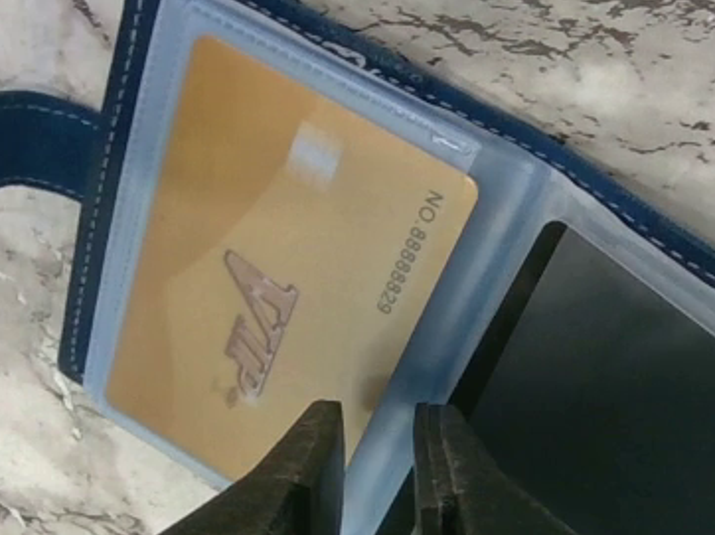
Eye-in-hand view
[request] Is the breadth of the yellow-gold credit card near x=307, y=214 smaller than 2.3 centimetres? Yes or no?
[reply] no
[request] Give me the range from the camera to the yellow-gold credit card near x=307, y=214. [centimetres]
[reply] Somewhere near 14.6 centimetres.
